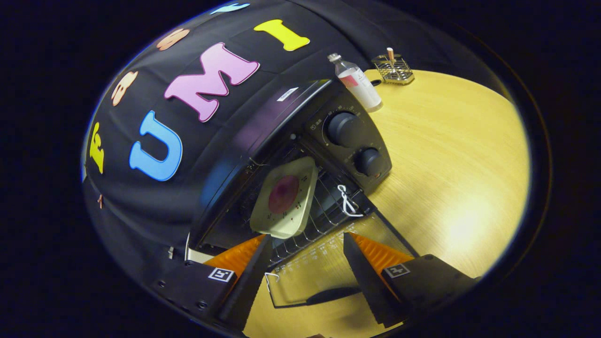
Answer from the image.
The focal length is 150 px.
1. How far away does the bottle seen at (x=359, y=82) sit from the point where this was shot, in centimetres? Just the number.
26.9
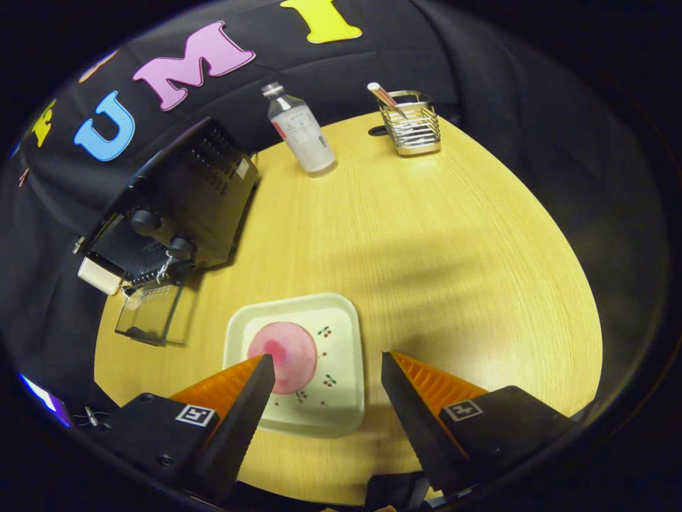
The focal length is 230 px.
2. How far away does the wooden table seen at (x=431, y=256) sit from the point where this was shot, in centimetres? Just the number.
21.4
